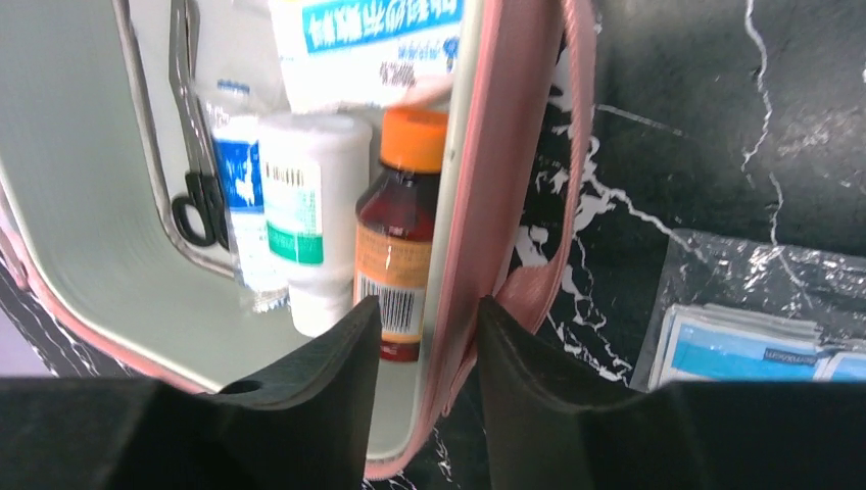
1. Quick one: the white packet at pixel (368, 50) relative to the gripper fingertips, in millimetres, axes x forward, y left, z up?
(9, 16, 89)
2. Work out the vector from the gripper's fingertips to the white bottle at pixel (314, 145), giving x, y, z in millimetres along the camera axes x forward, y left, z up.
(14, 36, 56)
